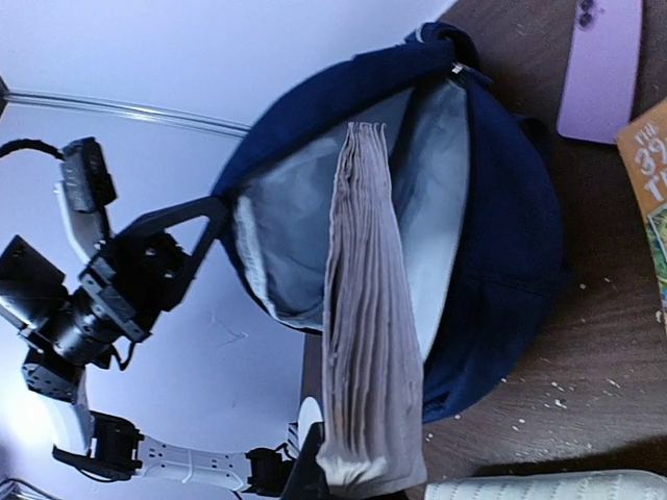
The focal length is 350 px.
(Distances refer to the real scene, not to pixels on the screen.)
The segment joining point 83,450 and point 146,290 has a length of 13.9 inches.
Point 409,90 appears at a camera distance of 9.2 inches.
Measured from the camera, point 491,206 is 7.5 inches away.
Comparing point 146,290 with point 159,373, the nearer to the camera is point 146,290.
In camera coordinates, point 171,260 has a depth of 9.2 inches.
